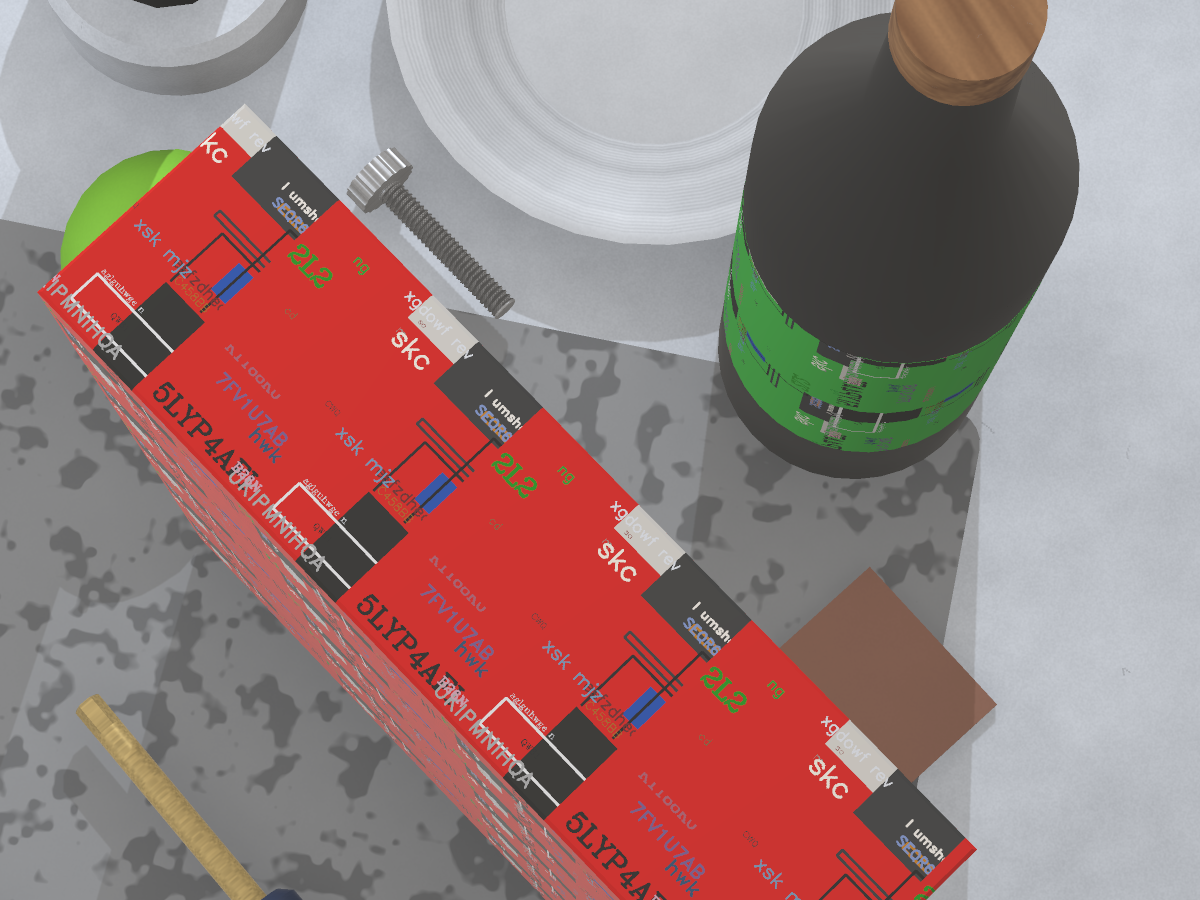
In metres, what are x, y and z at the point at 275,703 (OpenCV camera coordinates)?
(-0.090, 0.071, 0.937)

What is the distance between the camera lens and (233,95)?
972 mm

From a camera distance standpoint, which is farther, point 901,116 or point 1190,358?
point 1190,358

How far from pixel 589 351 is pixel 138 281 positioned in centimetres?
30.9

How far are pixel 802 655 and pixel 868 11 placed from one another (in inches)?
7.32

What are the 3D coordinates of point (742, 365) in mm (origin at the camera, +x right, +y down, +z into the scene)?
(38, -23, 900)

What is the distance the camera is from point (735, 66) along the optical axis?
3.182 ft

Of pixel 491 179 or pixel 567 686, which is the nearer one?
pixel 567 686

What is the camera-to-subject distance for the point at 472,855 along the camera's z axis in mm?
930

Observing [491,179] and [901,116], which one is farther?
[491,179]

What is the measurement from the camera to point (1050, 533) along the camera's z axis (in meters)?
0.948

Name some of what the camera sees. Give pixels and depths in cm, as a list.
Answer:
- bolt [391, 192]: 95.4 cm

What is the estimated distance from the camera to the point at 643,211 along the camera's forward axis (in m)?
0.950

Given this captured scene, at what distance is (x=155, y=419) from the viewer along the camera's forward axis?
66.7 centimetres

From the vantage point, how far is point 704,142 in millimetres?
964

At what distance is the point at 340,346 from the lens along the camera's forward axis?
0.659 m

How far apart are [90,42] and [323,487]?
32.5 centimetres

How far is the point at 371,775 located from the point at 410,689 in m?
0.270
